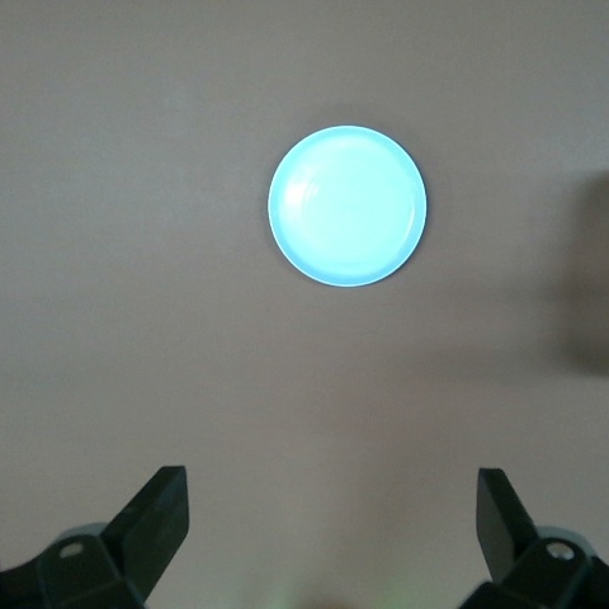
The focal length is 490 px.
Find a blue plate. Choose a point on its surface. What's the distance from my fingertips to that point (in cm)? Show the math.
Where the fingertips would meet: at (332, 495), depth ≈ 16.4 cm
Blue plate: at (347, 193), depth ≈ 58.4 cm
Forward = object depth - fingertip depth = 58.4 - 16.4 = 42.0 cm
Right of the fingertips ≈ -0.9 cm
Down from the fingertips ≈ -20.1 cm
Distance = sqrt(forward^2 + right^2 + down^2) = sqrt(42.0^2 + (-0.9)^2 + (-20.1)^2) = 46.6 cm
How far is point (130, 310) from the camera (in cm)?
61.7
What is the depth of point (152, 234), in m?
0.601
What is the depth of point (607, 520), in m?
0.661
